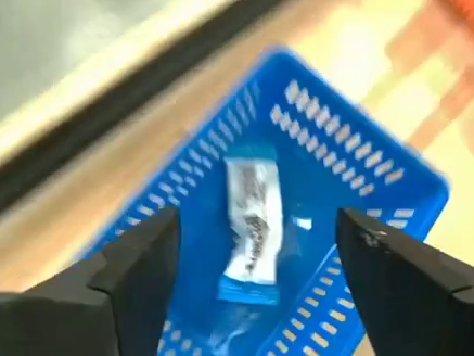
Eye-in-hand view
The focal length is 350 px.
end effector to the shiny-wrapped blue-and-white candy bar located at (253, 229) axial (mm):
80
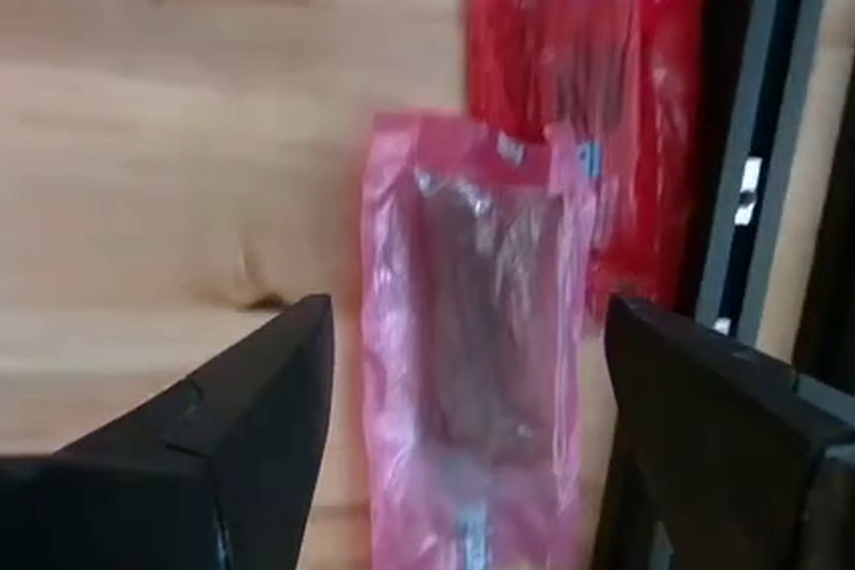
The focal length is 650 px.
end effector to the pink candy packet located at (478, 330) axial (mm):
30
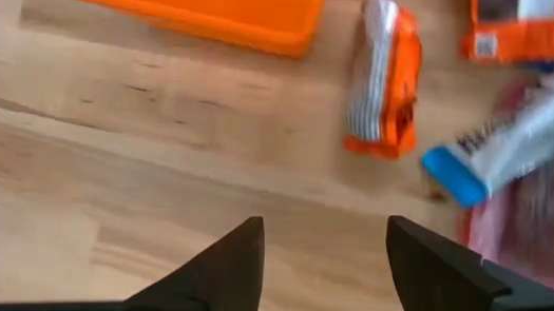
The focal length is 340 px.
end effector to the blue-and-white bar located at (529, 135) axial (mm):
38
